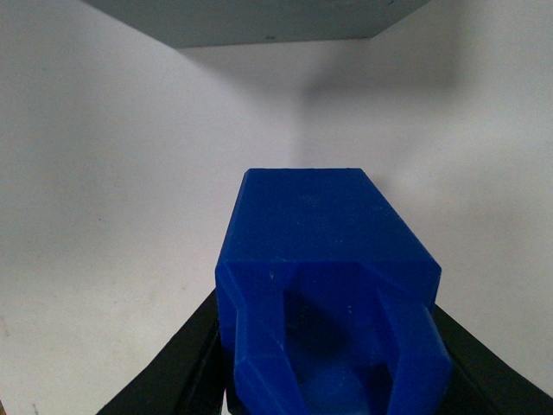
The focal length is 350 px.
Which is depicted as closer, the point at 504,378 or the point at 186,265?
the point at 504,378

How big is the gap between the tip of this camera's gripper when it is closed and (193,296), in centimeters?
11.1

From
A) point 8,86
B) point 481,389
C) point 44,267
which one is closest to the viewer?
point 481,389

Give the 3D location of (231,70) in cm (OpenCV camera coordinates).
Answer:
(-2.2, -6.6, 16.1)

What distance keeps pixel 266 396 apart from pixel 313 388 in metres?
0.016

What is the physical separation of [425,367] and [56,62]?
0.186m

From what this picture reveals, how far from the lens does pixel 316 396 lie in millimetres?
72

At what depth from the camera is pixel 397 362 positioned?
0.061 metres

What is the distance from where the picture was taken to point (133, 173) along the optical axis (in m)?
0.172

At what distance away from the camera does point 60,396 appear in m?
0.207

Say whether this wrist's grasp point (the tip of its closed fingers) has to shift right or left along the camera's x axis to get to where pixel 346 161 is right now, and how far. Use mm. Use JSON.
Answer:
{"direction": "right", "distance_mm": 27}

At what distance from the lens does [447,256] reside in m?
0.193

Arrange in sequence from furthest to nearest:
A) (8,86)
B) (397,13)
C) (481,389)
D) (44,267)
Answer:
(44,267), (8,86), (397,13), (481,389)

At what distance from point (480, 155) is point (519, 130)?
0.89 inches

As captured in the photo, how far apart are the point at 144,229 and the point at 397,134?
13.9 cm

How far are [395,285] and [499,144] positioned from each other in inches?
5.86

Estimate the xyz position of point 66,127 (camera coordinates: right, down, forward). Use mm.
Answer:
(-101, -40, 164)

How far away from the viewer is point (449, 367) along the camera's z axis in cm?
6.1

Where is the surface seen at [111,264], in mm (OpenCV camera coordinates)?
(-89, 29, 185)

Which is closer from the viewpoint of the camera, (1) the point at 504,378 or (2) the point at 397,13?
(1) the point at 504,378

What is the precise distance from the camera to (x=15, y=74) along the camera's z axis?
0.156m

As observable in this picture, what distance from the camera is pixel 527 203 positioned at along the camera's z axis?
0.611ft

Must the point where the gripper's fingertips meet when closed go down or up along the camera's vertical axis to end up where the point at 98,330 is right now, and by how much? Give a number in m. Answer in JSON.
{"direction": "down", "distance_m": 0.046}

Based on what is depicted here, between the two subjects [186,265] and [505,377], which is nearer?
[505,377]

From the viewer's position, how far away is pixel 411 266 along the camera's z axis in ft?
0.228

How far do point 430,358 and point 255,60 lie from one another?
0.144 meters

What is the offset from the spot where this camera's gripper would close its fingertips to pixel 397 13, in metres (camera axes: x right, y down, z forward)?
(0.032, -0.088, 0.012)
